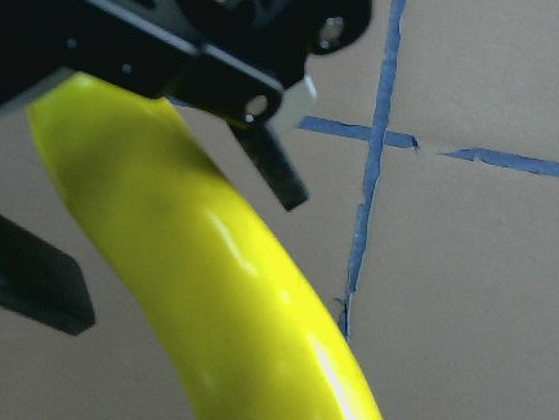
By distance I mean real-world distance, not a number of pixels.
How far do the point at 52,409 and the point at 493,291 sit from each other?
0.833ft

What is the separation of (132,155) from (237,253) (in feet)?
0.108

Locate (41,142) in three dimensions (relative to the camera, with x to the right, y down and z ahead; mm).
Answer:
(-57, -16, 141)

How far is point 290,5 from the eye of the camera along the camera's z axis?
11.8 centimetres

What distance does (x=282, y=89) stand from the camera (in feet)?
0.396

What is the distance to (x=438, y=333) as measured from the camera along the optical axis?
336mm

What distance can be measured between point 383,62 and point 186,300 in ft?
1.018

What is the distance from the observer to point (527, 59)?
15.73 inches

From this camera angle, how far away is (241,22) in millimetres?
120

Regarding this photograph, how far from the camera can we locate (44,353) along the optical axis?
32.7 cm

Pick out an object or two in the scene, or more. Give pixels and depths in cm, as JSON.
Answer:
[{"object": "banana", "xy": [232, 293], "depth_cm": 12.0}]

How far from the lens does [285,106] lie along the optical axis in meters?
0.126

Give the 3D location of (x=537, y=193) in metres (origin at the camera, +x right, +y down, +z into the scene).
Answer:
(0.156, -0.010, 0.366)

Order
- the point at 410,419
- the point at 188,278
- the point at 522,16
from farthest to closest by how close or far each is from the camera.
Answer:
1. the point at 522,16
2. the point at 410,419
3. the point at 188,278

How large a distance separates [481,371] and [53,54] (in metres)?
0.302

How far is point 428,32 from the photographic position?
40.6cm

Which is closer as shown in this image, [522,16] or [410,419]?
[410,419]

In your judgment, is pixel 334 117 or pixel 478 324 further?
pixel 334 117
